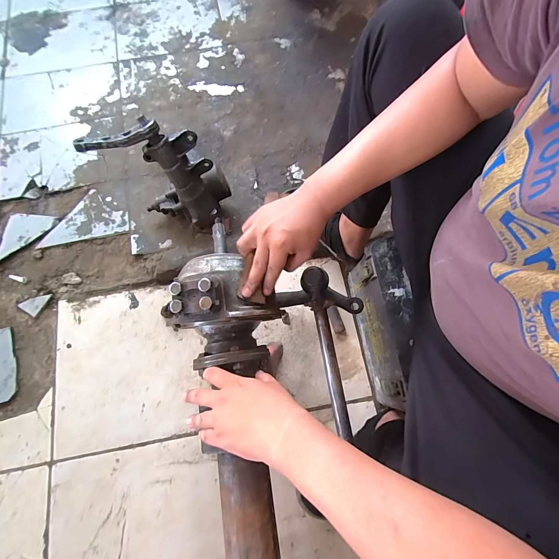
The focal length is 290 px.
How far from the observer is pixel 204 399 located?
38.5 centimetres

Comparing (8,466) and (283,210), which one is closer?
(283,210)

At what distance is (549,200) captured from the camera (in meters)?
0.19

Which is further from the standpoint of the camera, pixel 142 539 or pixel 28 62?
pixel 28 62

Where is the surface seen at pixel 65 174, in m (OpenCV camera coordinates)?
(-0.662, -0.326, 0.903)

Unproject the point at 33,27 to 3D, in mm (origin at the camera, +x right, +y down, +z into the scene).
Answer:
(-870, -892, 1032)

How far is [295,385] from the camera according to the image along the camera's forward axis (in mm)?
754

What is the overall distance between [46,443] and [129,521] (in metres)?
0.27

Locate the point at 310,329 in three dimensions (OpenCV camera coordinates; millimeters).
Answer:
(86, 138, 802)

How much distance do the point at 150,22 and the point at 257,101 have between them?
1.795 ft

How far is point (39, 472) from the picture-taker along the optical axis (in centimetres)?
68.2

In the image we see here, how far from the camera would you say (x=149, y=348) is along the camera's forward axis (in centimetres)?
78.2

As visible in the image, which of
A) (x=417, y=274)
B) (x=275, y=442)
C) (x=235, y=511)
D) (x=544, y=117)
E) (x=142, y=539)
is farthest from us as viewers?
(x=142, y=539)

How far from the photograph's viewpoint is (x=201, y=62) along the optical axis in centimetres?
104.1

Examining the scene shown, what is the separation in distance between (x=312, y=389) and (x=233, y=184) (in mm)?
639

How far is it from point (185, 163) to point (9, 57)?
913 millimetres

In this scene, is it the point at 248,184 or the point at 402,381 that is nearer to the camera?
the point at 402,381

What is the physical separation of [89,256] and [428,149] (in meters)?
0.88

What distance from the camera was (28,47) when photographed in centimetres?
101.7

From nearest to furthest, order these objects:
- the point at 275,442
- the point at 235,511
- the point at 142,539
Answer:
1. the point at 275,442
2. the point at 235,511
3. the point at 142,539

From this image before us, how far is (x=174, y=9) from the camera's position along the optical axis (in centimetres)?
110.7

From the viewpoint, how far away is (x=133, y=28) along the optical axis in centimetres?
107.5

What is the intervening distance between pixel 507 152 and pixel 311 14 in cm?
128.7
